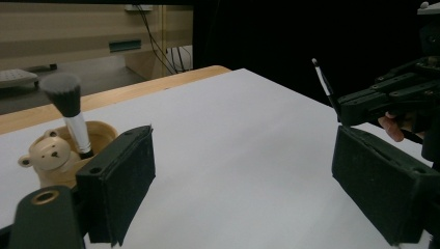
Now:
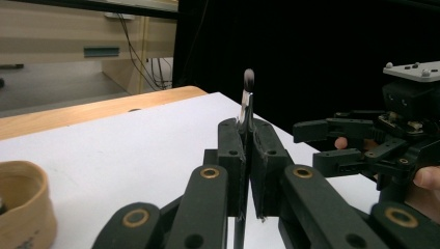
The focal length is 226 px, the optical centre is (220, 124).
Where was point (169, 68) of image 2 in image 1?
[189, 57]
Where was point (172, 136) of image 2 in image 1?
[207, 107]
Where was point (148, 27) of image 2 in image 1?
[166, 17]
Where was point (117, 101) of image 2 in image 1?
[152, 82]
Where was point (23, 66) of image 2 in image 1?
[56, 67]
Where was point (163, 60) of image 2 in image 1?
[182, 49]
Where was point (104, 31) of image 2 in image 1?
[126, 25]
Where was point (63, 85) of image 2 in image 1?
[93, 81]
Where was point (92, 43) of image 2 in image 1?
[116, 37]
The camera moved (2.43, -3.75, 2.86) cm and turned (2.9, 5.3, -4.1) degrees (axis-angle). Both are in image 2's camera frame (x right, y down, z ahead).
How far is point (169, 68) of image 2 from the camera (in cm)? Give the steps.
Match in image 1: (189, 57)
Lens distortion: small
Without the rotation = (189, 57) rotated by (-2.9, -5.3, 4.1) degrees = (172, 66)
Disparity in x = 172 − 169 = 3 px, too small to triangulate
Depth ≈ 199.5 cm
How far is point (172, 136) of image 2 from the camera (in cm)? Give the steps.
Match in image 1: (207, 107)
Lens distortion: small
Without the rotation = (207, 107) rotated by (-2.9, -5.3, 4.1) degrees = (187, 117)
Disparity in y = 117 − 136 = -19 px
Pixels from centre = 117 − 124 = -7 px
Depth = (focal length × move down − pixels from centre × move ahead) ÷ disparity = (226 × (-3.75) − (-7) × 2.86) ÷ (-19) = (-847.5 − (-20.02)) ÷ (-19) = -827.48 ÷ (-19) = 43.6 cm
